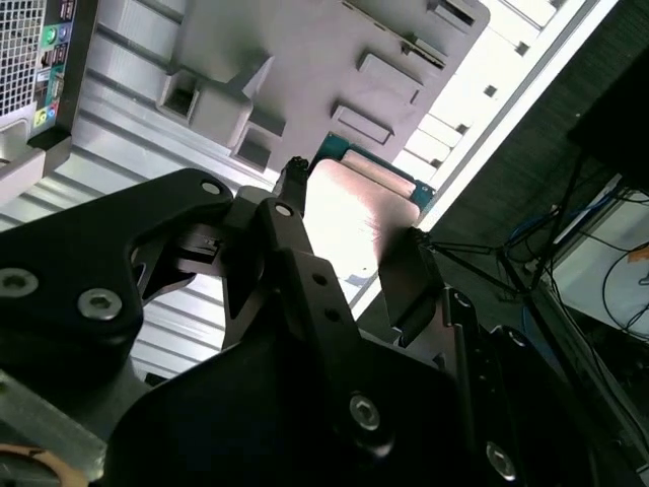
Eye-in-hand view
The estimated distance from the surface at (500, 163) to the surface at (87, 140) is 119.4 cm.
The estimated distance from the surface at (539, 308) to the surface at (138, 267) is 117.9 cm.
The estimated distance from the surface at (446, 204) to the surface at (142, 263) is 37.7 cm.
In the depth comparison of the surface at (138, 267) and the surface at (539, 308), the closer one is the surface at (138, 267).
